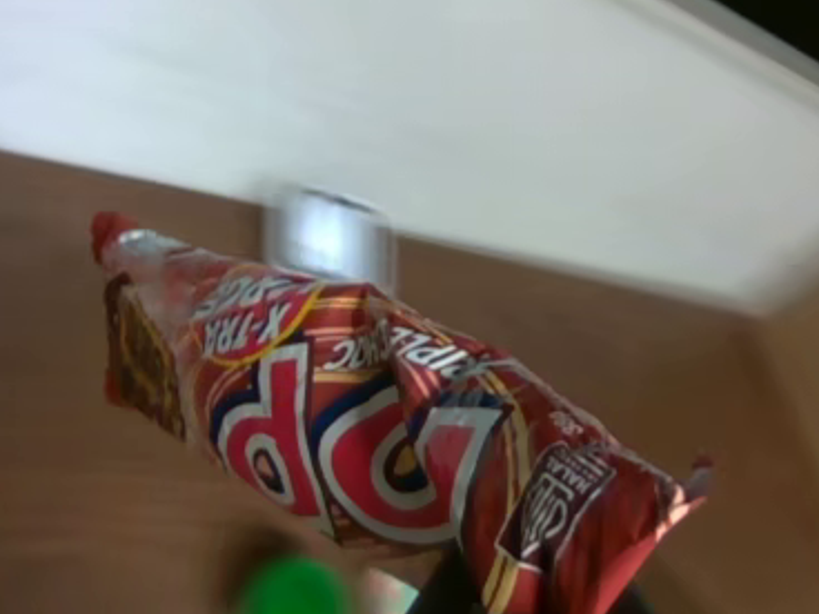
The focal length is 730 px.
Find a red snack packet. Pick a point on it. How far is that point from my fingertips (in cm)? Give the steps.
Where the fingertips would meet: pixel (510, 565), depth ~ 9.5 cm
Red snack packet: pixel (366, 412), depth ~ 9.8 cm
Forward = object depth - fingertip depth = 9.8 - 9.5 = 0.3 cm
Right of the fingertips ~ -2.0 cm
Down from the fingertips ~ -2.0 cm
Total distance = sqrt(forward**2 + right**2 + down**2) = sqrt(0.3**2 + (-2.0)**2 + (-2.0)**2) = 2.8 cm
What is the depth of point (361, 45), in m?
0.62
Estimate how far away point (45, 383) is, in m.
0.53
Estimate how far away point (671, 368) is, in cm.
100.5
